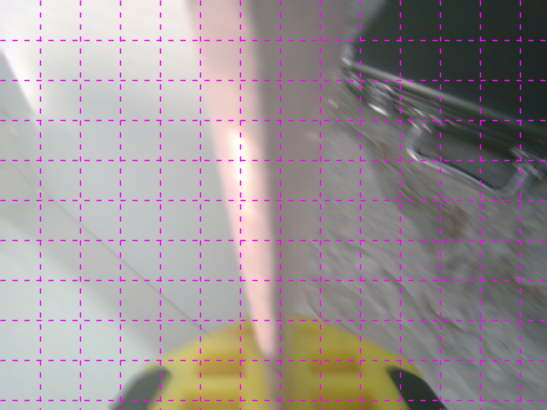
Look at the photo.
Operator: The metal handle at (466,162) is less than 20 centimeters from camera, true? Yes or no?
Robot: no
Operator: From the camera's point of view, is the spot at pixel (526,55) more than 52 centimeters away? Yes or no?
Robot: no
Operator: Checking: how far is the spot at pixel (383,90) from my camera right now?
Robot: approx. 32.2 centimeters
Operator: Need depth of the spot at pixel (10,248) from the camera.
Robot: approx. 14.3 centimeters
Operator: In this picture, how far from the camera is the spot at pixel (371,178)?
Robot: approx. 34.2 centimeters
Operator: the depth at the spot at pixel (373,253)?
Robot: approx. 31.4 centimeters
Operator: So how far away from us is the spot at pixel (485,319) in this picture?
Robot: approx. 26.8 centimeters
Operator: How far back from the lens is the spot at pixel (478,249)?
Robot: approx. 28.7 centimeters
